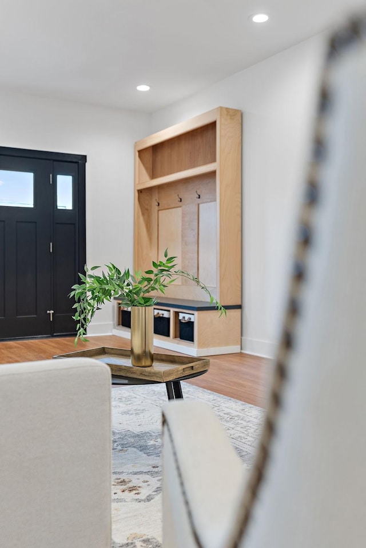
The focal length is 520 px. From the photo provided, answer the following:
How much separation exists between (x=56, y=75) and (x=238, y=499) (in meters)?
5.57

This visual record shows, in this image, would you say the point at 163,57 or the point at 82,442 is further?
the point at 163,57

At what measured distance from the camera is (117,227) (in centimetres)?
646

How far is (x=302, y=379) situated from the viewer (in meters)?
0.28

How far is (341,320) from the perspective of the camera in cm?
26

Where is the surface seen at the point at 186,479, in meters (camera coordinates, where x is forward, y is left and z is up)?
(0.58, 0.00, -0.23)

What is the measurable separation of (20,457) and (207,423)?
1.37 ft

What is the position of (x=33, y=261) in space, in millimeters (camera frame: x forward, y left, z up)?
(5906, 1700, 143)

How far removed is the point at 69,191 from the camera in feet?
20.2

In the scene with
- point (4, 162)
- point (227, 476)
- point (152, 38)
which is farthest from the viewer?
point (4, 162)

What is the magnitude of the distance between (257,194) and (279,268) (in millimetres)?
4686

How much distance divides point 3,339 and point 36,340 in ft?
1.13

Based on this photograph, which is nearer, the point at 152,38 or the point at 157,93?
the point at 152,38

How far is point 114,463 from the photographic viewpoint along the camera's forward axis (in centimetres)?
209

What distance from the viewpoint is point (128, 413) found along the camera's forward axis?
2818 mm

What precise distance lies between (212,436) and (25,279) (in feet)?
18.0

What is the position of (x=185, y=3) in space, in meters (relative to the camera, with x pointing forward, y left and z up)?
(3.82, -0.02, 1.99)

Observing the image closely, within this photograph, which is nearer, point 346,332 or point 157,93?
point 346,332

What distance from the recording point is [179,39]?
4457 millimetres

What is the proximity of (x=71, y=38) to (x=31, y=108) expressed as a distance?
5.43 feet

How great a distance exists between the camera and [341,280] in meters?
0.26

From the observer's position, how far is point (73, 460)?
3.24ft

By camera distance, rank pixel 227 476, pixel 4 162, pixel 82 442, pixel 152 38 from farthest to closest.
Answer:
pixel 4 162 → pixel 152 38 → pixel 82 442 → pixel 227 476
